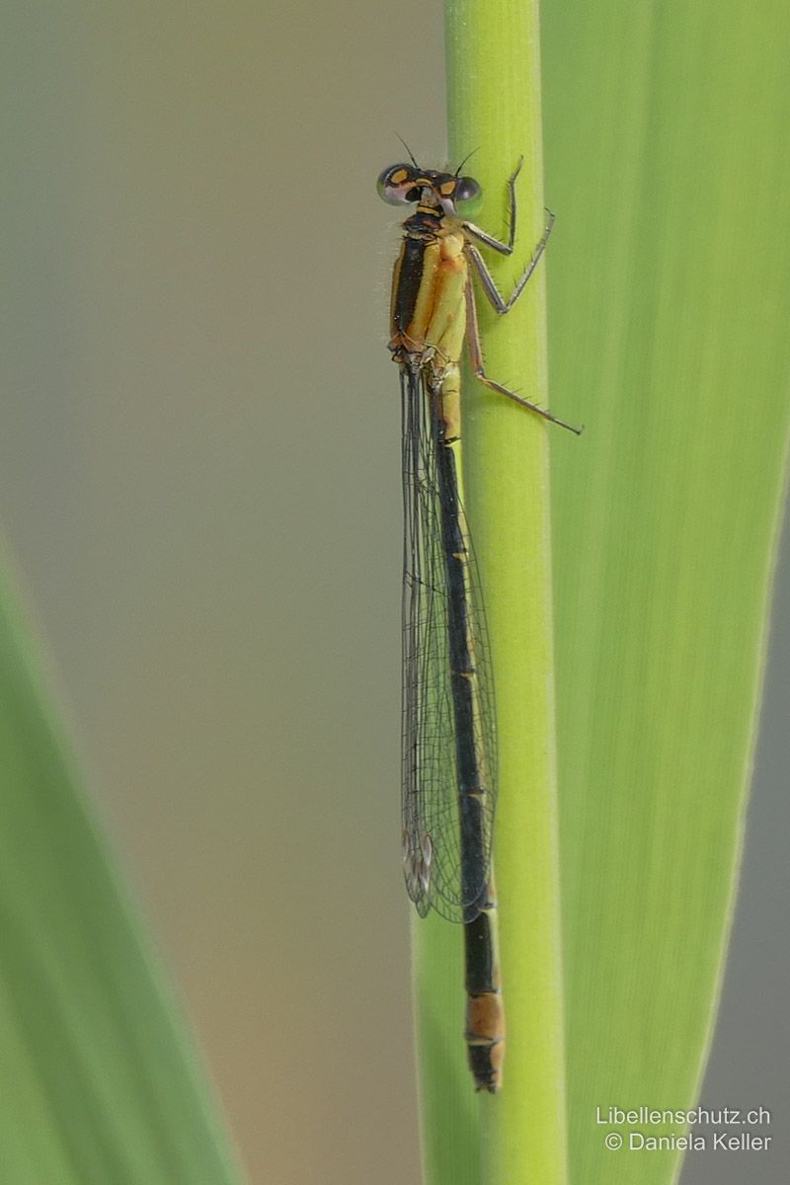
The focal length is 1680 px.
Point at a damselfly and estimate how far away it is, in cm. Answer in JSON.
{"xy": [449, 580], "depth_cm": 5.8}
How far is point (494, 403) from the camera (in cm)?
4.3
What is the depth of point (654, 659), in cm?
5.0
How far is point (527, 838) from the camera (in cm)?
4.3
